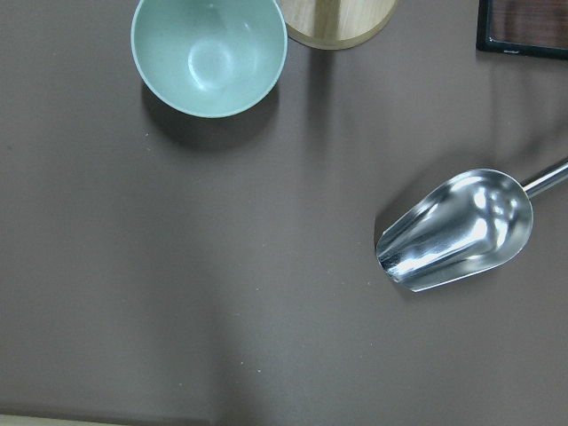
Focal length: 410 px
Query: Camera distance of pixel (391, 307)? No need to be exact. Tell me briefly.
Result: Around 43 centimeters.
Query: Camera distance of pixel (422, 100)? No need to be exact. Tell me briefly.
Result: About 43 centimeters from the camera.
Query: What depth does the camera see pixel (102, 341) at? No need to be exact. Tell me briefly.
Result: It's about 40 centimeters away.
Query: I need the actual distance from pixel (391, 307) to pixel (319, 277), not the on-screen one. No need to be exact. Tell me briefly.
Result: Looks like 8 centimeters.
